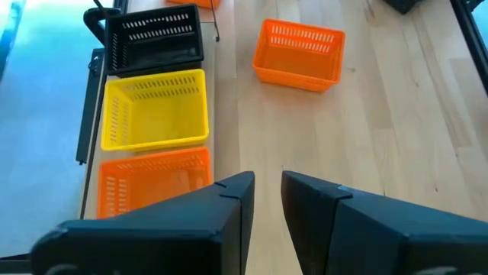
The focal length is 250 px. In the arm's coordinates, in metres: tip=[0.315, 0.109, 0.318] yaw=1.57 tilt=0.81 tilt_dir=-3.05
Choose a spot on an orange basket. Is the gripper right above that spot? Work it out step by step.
Orange basket: pixel (297, 61)
Spot straight below the gripper: (272, 240)
Gap right in the picture: about 0.067 m
Gap up in the picture: about 0.335 m
Picture right, in the arm's axes = (cos(yaw), sin(yaw)) = (cos(1.57), sin(1.57)) = (0.001, 1.000)
Picture up, in the arm's axes = (-sin(yaw), cos(yaw)) = (-1.000, 0.001)
Move = gap right * picture right + gap up * picture up = 0.067 * (0.001, 1.000) + 0.335 * (-1.000, 0.001) = (-0.335, 0.067) m
New position = tip + move = (0.315, 0.109) + (-0.335, 0.067) = (-0.020, 0.176) m
Length of the move = sqrt((-0.335)^2 + 0.067^2) = 0.342 m
Lined up (within 0.02 m)? 0.342 >= 0.02, so no
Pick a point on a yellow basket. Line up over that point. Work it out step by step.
Yellow basket: pixel (155, 103)
Spot straight below the gripper: (272, 240)
Gap right in the picture: about -0.194 m
Gap up in the picture: about 0.216 m
Picture right, in the arm's axes = (cos(yaw), sin(yaw)) = (cos(1.57), sin(1.57)) = (0.001, 1.000)
Picture up, in the arm's axes = (-sin(yaw), cos(yaw)) = (-1.000, 0.001)
Move = gap right * picture right + gap up * picture up = -0.194 * (0.001, 1.000) + 0.216 * (-1.000, 0.001) = (-0.216, -0.194) m
New position = tip + move = (0.315, 0.109) + (-0.216, -0.194) = (0.099, -0.085) m
Length of the move = sqrt((-0.216)^2 + (-0.194)^2) = 0.290 m
Already lined up (within 0.02 m)? 0.290 >= 0.02, so no
